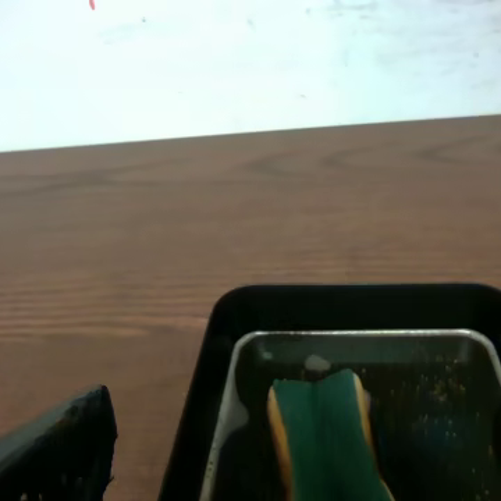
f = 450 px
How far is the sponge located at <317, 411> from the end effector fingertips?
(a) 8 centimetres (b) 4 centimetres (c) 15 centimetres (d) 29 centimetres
(c) 15 centimetres
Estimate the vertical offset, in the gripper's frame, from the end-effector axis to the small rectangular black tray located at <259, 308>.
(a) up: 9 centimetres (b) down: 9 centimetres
(b) down: 9 centimetres
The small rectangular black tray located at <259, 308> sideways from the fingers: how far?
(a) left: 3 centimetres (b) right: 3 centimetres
(a) left: 3 centimetres
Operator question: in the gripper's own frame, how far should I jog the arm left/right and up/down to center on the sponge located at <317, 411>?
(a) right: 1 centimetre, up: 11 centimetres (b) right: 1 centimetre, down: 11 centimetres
(b) right: 1 centimetre, down: 11 centimetres
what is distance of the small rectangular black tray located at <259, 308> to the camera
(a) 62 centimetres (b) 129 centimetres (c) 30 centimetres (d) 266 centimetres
(c) 30 centimetres
